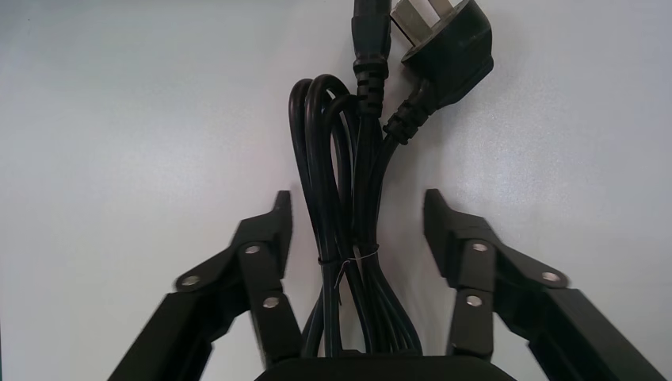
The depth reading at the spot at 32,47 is 18.8 centimeters.
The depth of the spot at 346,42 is 16.8 centimeters.
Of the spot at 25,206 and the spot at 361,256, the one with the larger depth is the spot at 25,206.
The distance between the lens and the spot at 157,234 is 18.8 centimeters.
